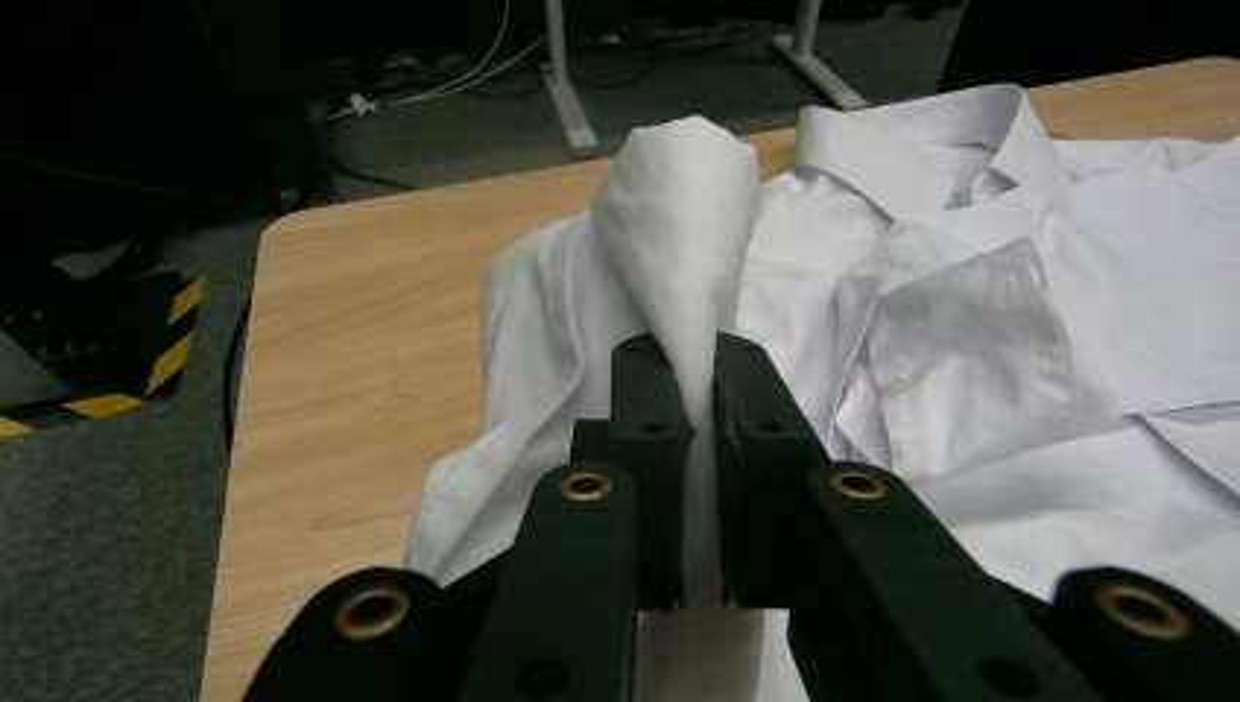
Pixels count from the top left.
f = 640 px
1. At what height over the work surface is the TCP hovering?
16.3 cm.
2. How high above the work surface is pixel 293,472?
0.0 cm.
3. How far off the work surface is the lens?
25.3 cm.
